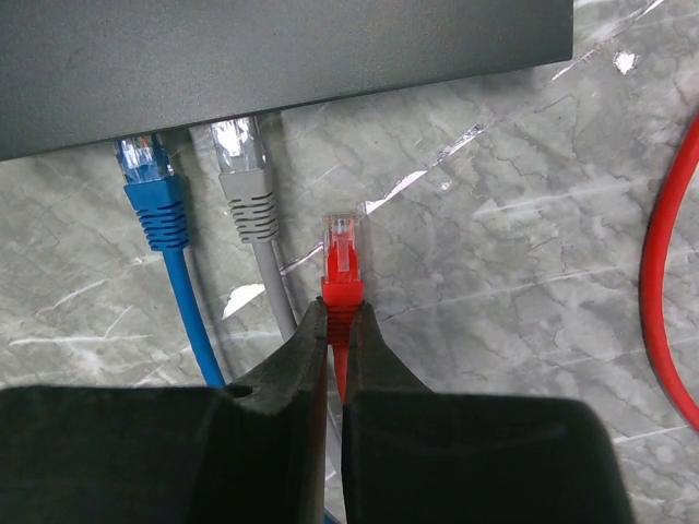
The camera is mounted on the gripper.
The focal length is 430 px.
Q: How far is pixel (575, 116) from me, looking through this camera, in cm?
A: roughly 12.8 centimetres
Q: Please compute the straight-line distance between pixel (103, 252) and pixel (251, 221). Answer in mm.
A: roughly 61 millimetres
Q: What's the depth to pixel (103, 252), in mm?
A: roughly 147 millimetres
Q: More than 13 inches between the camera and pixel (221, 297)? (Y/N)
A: N
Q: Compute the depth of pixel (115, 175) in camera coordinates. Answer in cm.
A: roughly 13.8 centimetres
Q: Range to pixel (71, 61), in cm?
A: roughly 10.3 centimetres
